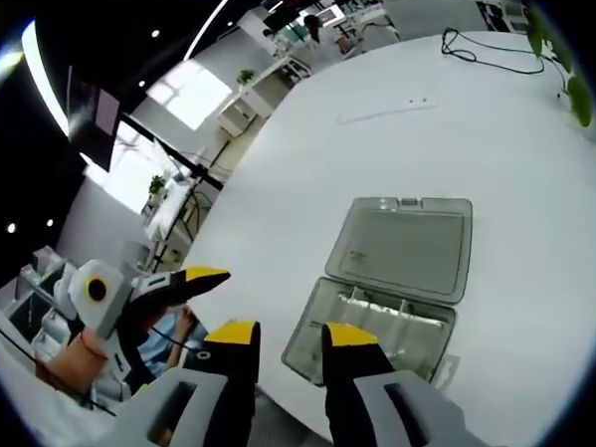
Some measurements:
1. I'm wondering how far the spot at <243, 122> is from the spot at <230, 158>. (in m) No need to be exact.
~1.13 m
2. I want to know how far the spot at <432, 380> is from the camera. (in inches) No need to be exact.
~5 in
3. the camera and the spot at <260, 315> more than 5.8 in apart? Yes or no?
yes
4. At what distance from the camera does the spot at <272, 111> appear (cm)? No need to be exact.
~348 cm
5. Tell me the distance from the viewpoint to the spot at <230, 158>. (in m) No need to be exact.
~3.93 m
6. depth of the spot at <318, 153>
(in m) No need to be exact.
~0.47 m
